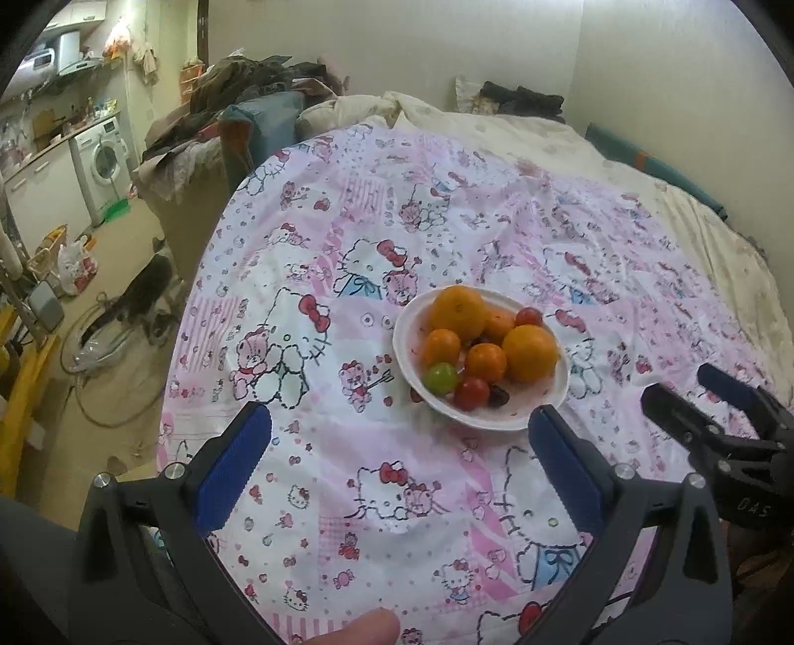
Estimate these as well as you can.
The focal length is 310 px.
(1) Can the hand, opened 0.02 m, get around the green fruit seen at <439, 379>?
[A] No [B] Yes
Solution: [A]
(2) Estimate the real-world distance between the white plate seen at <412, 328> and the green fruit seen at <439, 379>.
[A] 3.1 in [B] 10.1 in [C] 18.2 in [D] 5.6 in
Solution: [A]
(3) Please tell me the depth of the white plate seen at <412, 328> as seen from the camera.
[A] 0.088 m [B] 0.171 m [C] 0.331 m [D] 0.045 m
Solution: [C]
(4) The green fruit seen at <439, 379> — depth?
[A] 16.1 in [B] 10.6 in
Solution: [B]
